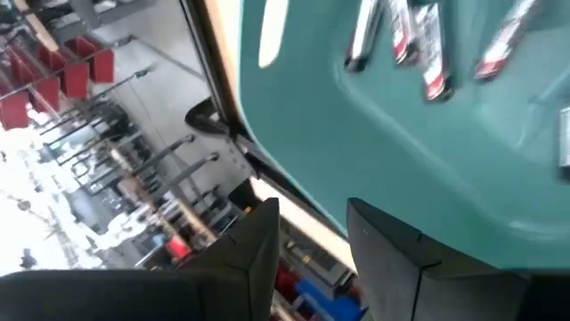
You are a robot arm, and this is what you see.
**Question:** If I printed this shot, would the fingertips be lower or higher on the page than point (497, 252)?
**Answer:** higher

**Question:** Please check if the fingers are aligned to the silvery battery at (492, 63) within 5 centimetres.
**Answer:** no

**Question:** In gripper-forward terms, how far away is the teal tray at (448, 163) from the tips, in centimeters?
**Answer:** 7.9 centimetres

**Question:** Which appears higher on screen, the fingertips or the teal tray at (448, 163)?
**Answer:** the teal tray at (448, 163)

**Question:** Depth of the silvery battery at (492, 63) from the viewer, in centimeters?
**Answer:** 13.6 centimetres

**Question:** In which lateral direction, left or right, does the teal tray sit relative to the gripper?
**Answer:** right

